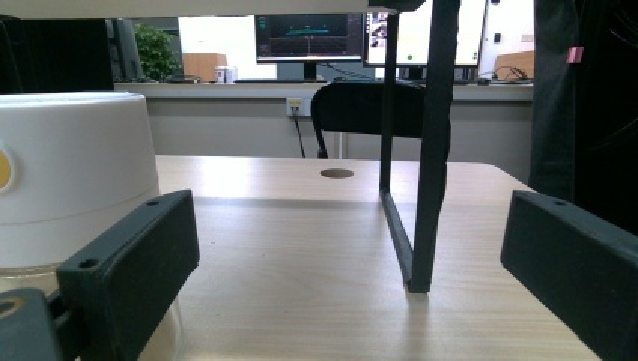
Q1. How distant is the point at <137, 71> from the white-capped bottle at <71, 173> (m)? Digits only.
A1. 2.38

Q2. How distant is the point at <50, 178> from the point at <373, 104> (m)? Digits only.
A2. 0.94

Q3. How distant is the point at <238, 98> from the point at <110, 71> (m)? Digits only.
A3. 0.53

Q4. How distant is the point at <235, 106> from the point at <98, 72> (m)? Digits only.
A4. 0.57

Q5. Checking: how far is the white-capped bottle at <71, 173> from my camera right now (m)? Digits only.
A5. 0.10

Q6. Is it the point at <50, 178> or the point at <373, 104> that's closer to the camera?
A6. point at <50, 178>

